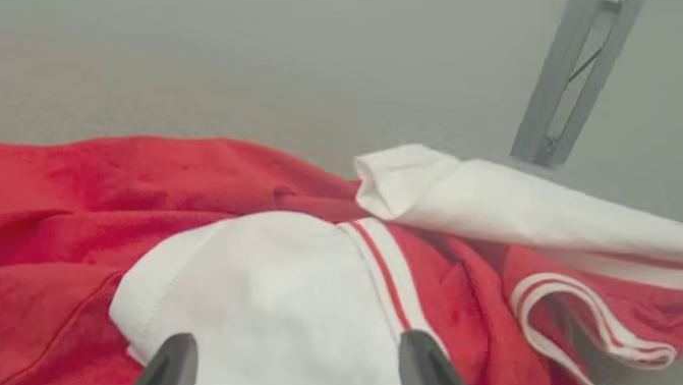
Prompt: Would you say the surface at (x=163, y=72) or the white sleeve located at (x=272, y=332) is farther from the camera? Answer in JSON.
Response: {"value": "surface at (x=163, y=72)"}

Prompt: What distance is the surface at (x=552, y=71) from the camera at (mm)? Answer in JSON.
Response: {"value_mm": 660}

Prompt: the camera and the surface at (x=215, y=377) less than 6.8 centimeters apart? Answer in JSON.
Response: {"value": false}

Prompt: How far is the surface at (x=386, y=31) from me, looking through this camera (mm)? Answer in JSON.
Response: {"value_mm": 704}

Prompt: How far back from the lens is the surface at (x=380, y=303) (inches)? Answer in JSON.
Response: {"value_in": 7.0}

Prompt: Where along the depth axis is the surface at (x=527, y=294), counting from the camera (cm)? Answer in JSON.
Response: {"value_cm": 18.2}

